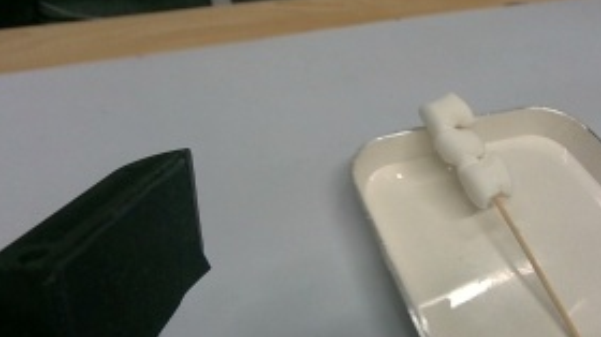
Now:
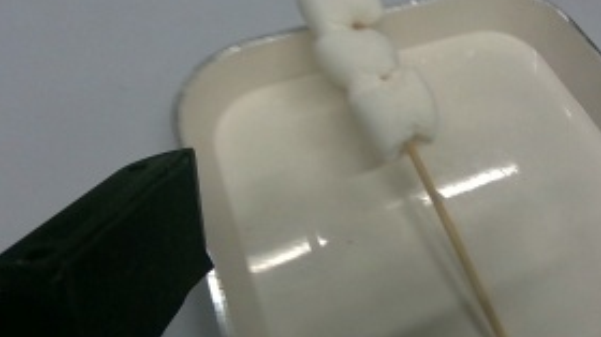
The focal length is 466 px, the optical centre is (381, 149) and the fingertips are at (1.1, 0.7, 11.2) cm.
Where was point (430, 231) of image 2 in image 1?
[511, 253]
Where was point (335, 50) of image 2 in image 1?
[449, 140]
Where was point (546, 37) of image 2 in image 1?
[572, 140]
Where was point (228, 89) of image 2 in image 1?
[373, 164]
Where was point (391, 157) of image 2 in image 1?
[485, 207]
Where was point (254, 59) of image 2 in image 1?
[389, 145]
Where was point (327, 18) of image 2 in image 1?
[442, 121]
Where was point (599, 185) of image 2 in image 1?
out of view
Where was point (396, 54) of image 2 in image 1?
[483, 145]
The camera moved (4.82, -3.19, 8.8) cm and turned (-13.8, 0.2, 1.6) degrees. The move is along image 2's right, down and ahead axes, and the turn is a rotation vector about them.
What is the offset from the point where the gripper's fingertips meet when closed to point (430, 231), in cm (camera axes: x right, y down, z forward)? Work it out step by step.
Match in image 1: (511, 253)
Lens distortion: small
Corrected for the turn = (511, 253) rotated by (13.8, -0.2, -1.6) degrees = (508, 136)
Shift in y = 136 - 231 = -95 px
Pixels from centre = 136 - 149 = -13 px
Depth = (focal length * move down - pixels from centre * move ahead) / shift = (466 * (-3.19) - (-13) * 8.8) / (-95) = (-1486.54 - (-114.4)) / (-95) = -1372.14 / (-95) = 14.4 cm
Right of the camera = (x - centre x) * depth / focal length = (430 - 381) * 14.4 / 466 = 1.5 cm
Down from the camera = (y - centre y) * depth / focal length = (231 - 149) * 14.4 / 466 = 2.5 cm
Offset = (right, down, depth) - fingertips = (1.5, 2.5, 14.4) - (1.1, 0.7, 11.2) = (0.4, 1.8, 3.2) cm
Between the fingers? no
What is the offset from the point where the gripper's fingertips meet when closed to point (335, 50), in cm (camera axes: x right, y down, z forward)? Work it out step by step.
Match in image 1: (449, 140)
Lens distortion: small
Corrected for the turn = (449, 140) rotated by (13.8, -0.2, -1.6) degrees = (448, 23)
Shift in x = 448 - 335 = 113 px
Pixels from centre = 448 - 381 = 67 px
Depth = (focal length * move right - pixels from centre * move ahead) / shift = (466 * 4.82 - 67 * 8.8) / 113 = (2246.12 - 589.6) / 113 = 1656.52 / 113 = 14.7 cm
Right of the camera = (x - centre x) * depth / focal length = (335 - 381) * 14.7 / 466 = -1.5 cm
Down from the camera = (y - centre y) * depth / focal length = (50 - 149) * 14.7 / 466 = -3.1 cm
Offset = (right, down, depth) - fingertips = (-1.5, -3.1, 14.7) - (1.1, 0.7, 11.2) = (-2.6, -3.8, 3.5) cm
Between the fingers? no
